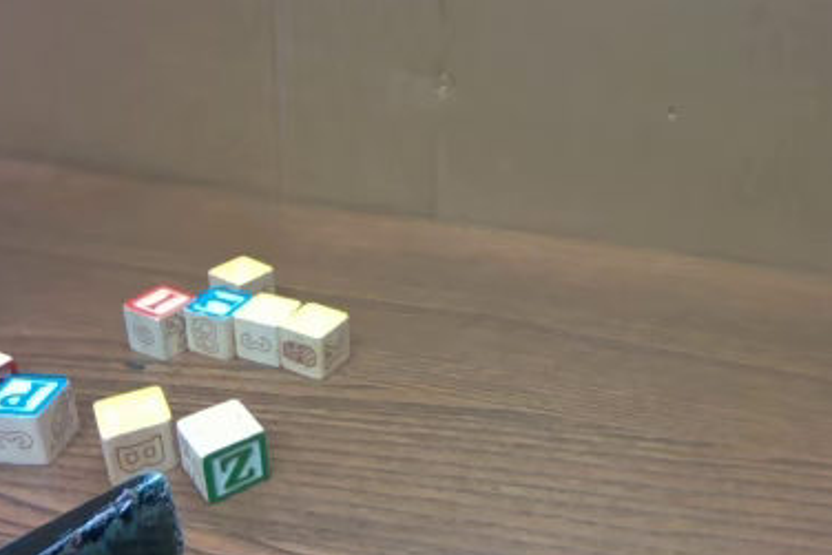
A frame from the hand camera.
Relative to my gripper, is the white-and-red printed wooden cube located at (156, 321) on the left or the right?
left
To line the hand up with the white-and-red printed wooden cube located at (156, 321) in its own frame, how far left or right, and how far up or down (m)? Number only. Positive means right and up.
-0.213, -0.138
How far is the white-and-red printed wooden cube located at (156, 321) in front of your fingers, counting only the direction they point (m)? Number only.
0.287
